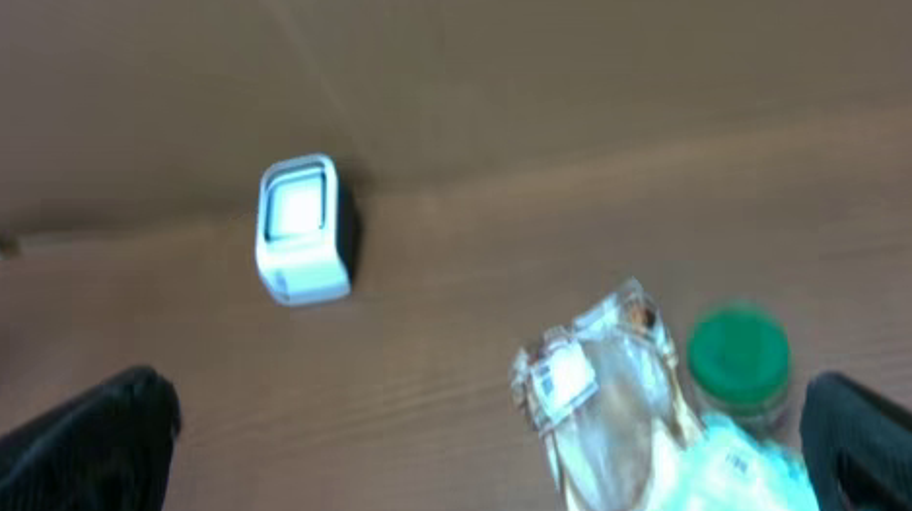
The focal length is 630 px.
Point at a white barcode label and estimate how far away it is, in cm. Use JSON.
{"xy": [566, 381], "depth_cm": 49.1}
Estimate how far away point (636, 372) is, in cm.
47.1
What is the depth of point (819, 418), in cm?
9.0
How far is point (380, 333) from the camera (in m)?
0.62
